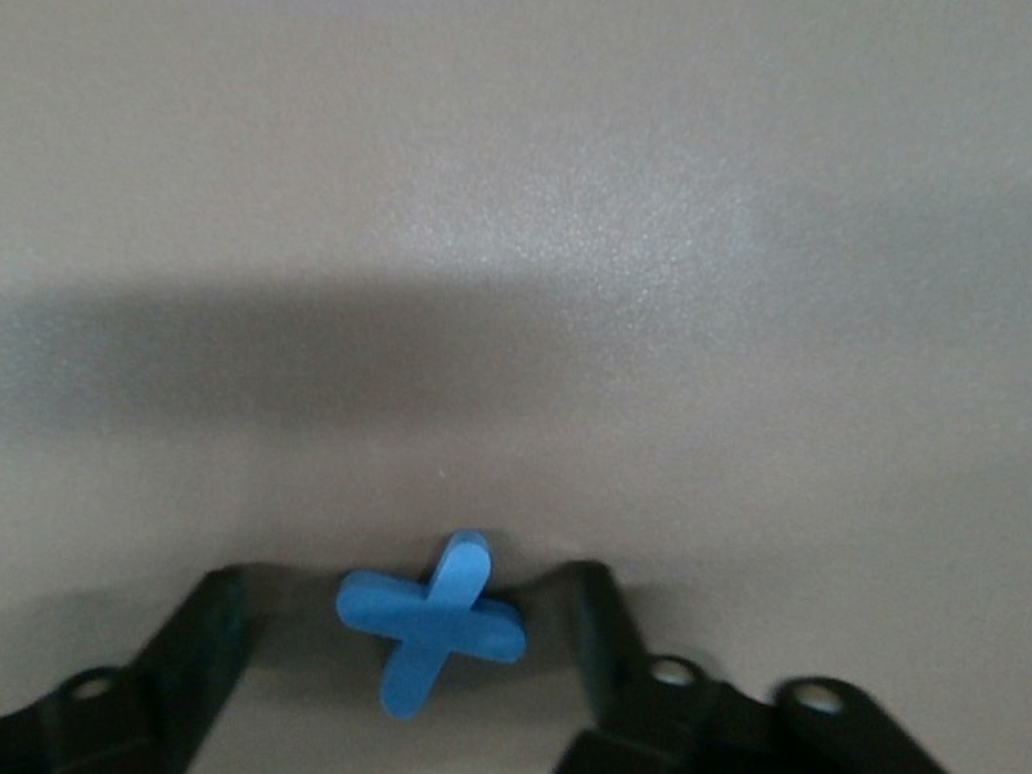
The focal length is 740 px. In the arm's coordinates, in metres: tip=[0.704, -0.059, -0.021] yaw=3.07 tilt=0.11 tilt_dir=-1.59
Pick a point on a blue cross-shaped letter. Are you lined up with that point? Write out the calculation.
Blue cross-shaped letter: pixel (438, 617)
Spot straight below the gripper: (408, 589)
Error right in the picture ≈ 0.008 m
Error up in the picture ≈ 0.004 m
Picture right, in the arm's axes = (cos(yaw), sin(yaw)) = (cos(3.07), sin(3.07)) = (-0.997, 0.072)
Picture up, in the arm's axes = (-sin(yaw), cos(yaw)) = (-0.072, -0.997)
Move = error right × picture right + error up × picture up = 0.008 × (-0.997, 0.072) + 0.004 × (-0.072, -0.997) = (-0.008, -0.003) m
Target = tip + move = (0.704, -0.059) + (-0.008, -0.003) = (0.696, -0.062) m
Length of the move = √((-0.008)² + (-0.003)²) = 0.009 m
Lined up (within 0.02 m)? 0.009 < 0.02, so yes
